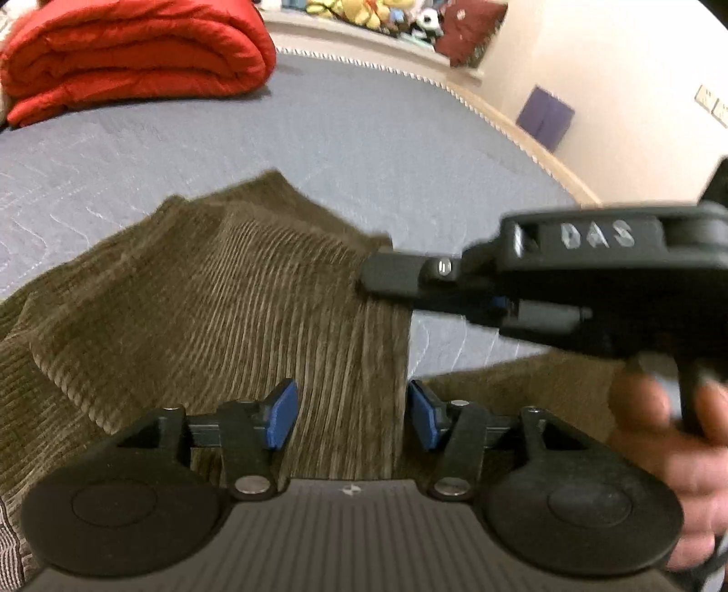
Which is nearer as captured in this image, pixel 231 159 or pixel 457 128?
pixel 231 159

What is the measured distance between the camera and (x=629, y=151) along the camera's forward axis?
91.4 centimetres

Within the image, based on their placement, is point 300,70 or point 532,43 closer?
point 300,70

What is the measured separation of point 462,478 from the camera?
64mm

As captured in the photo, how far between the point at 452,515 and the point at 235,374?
165 millimetres

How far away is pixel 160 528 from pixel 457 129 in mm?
1021

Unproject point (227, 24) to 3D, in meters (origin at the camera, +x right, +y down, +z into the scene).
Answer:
(-0.222, -0.500, 0.421)

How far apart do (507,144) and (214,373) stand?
1.12 metres

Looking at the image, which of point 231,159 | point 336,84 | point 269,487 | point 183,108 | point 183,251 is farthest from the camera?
point 336,84

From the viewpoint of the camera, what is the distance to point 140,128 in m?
0.42

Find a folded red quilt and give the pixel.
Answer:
(132, 50)

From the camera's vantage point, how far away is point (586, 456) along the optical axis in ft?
0.21

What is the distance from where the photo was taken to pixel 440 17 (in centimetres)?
109.3

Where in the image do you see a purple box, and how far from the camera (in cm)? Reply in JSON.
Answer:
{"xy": [546, 116], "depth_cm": 107.5}

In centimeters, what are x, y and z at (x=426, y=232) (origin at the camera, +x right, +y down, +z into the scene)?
(9.6, -9.9, 43.8)

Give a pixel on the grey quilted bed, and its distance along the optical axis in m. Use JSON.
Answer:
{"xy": [364, 137], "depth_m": 0.589}

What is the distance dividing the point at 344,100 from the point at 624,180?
1.12m

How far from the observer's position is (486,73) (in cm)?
122.0

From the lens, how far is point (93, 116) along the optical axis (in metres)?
0.42

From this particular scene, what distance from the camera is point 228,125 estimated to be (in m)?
0.49
